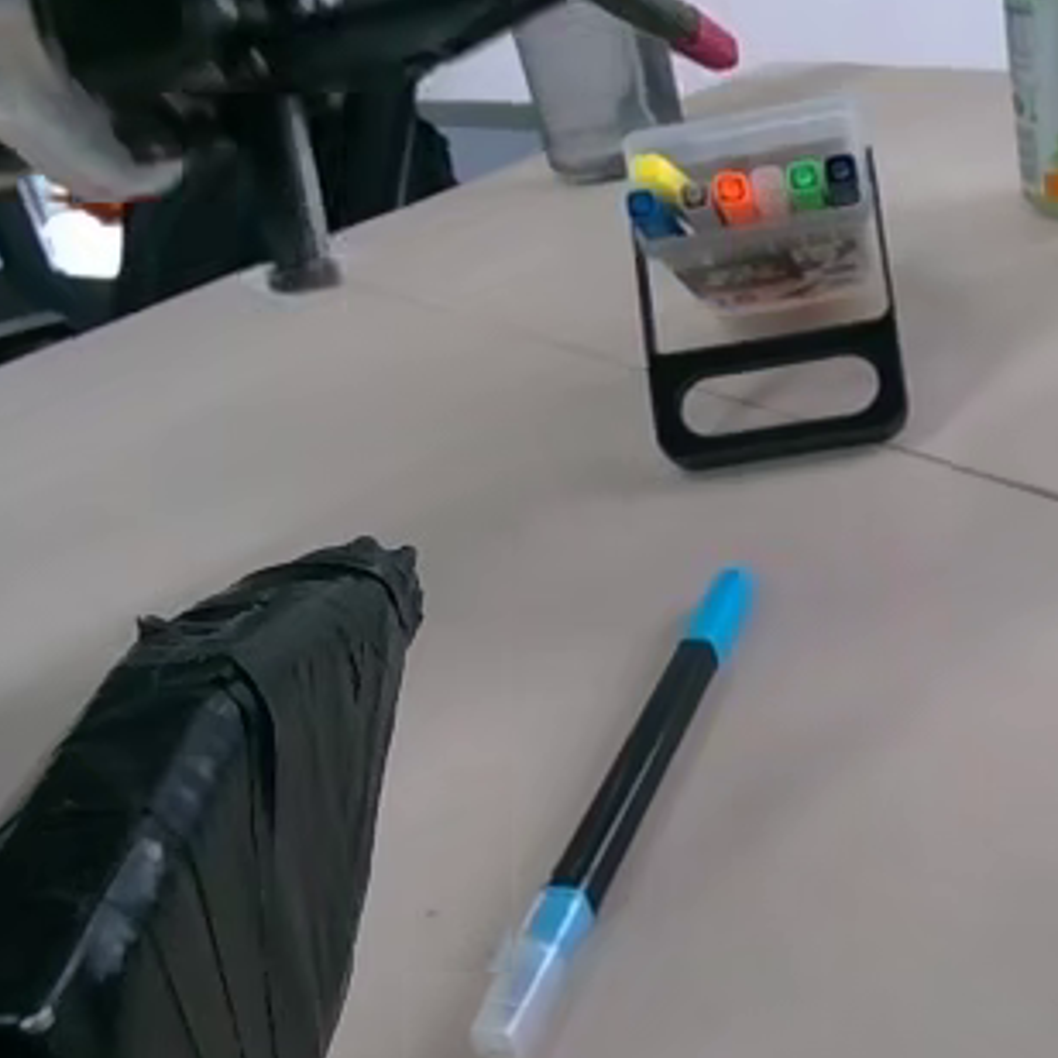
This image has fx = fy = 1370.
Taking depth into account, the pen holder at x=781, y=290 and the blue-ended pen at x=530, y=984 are 23.5 cm apart.
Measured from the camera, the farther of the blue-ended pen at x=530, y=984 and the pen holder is the pen holder.
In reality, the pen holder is 7.8 cm wide.
